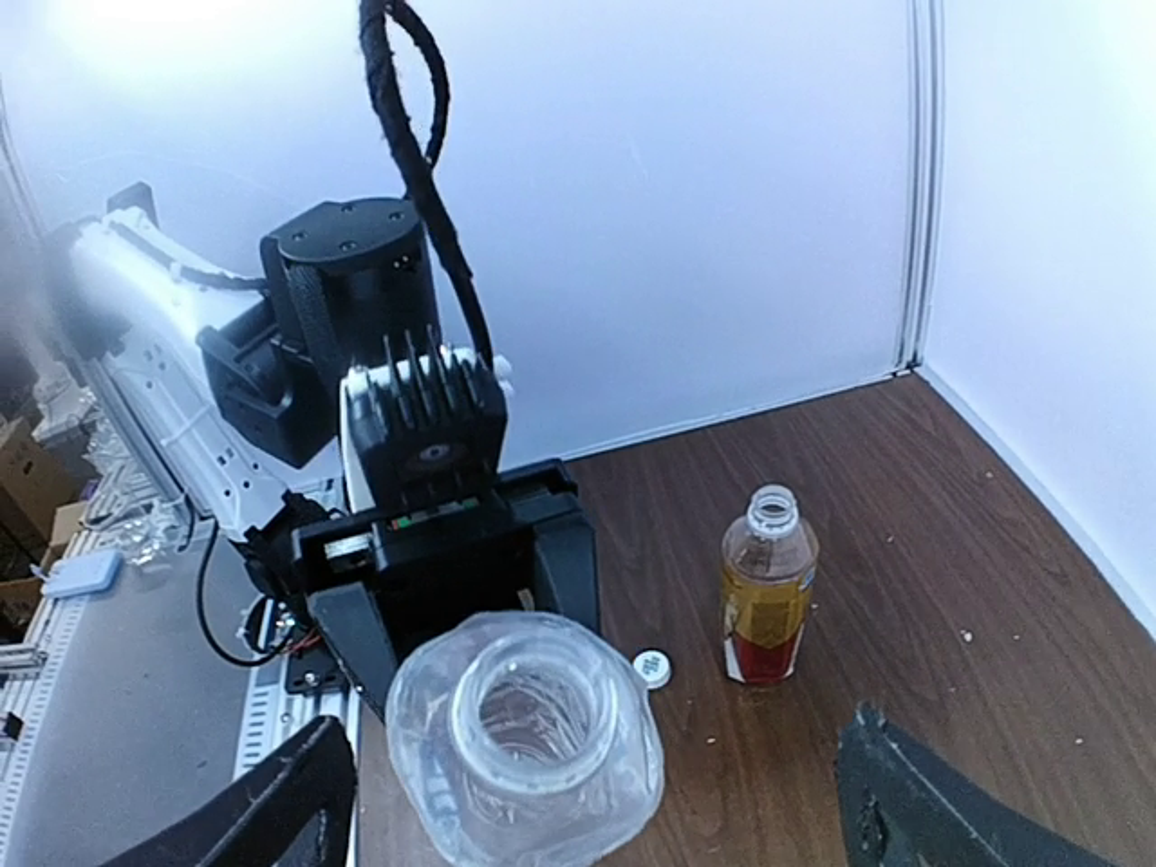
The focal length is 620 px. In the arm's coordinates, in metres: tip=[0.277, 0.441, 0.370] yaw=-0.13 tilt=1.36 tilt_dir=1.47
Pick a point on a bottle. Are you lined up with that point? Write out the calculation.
Bottle: at (768, 546)
Spot straight below the gripper: (626, 834)
Error right in the picture: about 0.083 m
Error up in the picture: about 0.209 m
Picture right, in the arm's axes = (cos(yaw), sin(yaw)) = (cos(-0.13), sin(-0.13)) = (0.992, -0.130)
Picture up, in the arm's axes = (-sin(yaw), cos(yaw)) = (0.130, 0.992)
Move = error right * picture right + error up * picture up = 0.083 * (0.992, -0.130) + 0.209 * (0.130, 0.992) = (0.110, 0.197) m
Goal = tip + move = (0.277, 0.441) + (0.110, 0.197) = (0.387, 0.638) m
Length of the move = sqrt(0.110^2 + 0.197^2) = 0.226 m
Lined up (within 0.02 m)? 0.226 >= 0.02, so no
